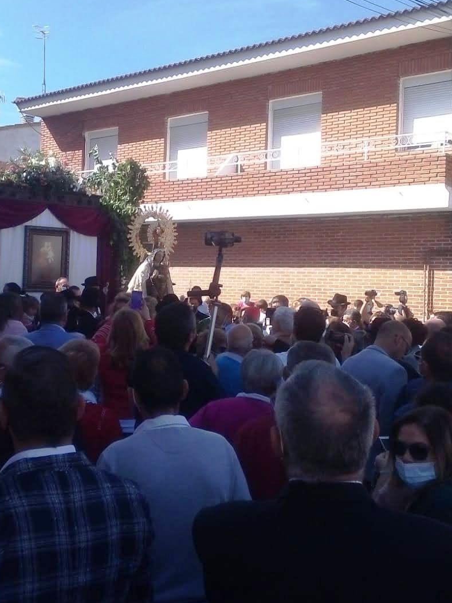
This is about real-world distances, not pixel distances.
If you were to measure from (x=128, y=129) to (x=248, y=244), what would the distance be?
181 inches

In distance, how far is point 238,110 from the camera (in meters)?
16.9

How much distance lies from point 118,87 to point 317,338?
13839 millimetres

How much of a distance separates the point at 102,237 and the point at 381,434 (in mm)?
8455

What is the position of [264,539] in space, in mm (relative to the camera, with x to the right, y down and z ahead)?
(84, 518, 1735)

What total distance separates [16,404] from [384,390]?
3.27 m

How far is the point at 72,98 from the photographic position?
18952mm

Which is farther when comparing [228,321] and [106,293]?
[106,293]

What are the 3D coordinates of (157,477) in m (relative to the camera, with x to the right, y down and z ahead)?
(-0.23, 0.60, 2.69)

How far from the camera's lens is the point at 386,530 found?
67.3 inches

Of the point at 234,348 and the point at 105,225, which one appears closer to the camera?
the point at 234,348

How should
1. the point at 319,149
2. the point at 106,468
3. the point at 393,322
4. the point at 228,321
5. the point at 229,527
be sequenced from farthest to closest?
the point at 319,149
the point at 228,321
the point at 393,322
the point at 106,468
the point at 229,527

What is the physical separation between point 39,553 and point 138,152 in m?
17.2

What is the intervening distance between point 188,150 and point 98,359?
14435 millimetres

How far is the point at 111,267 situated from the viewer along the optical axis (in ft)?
42.0

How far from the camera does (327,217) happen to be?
50.6 feet

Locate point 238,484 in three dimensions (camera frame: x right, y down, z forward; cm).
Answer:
(4, 64, 280)

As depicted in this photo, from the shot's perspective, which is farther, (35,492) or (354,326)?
(354,326)

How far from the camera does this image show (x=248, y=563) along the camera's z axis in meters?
1.74

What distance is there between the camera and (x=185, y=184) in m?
16.7

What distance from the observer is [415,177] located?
13626mm

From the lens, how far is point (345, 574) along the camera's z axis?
1.67 m

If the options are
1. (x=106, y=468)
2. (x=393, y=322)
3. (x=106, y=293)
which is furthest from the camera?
(x=106, y=293)
